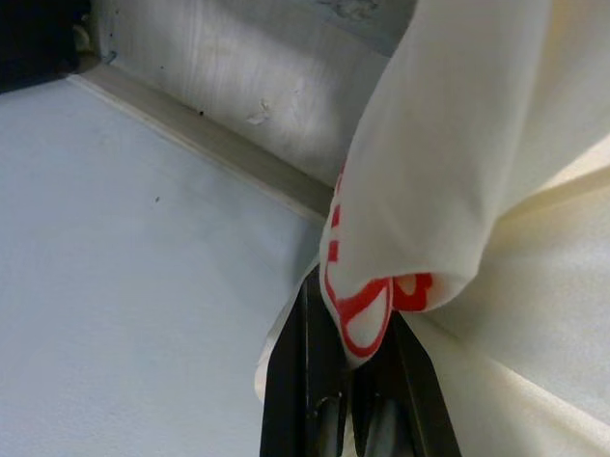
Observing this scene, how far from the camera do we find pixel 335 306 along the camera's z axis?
0.240ft

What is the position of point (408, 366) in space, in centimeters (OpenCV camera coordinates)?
(1.8, 2.4, 7.0)

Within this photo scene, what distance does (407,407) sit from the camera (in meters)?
0.066

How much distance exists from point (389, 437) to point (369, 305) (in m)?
0.021

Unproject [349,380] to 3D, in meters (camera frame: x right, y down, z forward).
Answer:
(0.008, 0.028, 0.073)

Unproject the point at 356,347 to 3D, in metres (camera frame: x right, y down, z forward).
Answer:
(0.009, 0.021, 0.071)

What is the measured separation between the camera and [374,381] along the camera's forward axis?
69mm

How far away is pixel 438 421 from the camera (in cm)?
6.8

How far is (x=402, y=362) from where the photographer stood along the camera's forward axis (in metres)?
0.070

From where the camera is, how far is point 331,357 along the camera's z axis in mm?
69

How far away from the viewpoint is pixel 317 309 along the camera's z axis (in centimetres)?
7.4

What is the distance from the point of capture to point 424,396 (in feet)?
0.223

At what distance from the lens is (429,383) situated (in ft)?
0.230

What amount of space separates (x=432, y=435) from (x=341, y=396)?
22 mm

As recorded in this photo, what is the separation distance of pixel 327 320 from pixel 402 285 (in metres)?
0.016
